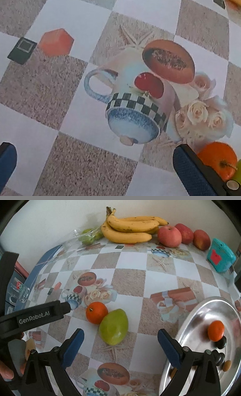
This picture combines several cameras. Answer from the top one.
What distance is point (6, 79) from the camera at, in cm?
It's 14.0 cm away.
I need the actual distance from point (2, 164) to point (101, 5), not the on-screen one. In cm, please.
16.2 cm or so.
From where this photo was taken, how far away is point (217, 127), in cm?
It's 16.1 cm away.
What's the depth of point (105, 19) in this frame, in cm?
Depth: 16.7 cm.
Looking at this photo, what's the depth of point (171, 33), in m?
Close to 0.174 m.
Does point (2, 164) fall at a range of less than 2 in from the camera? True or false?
false
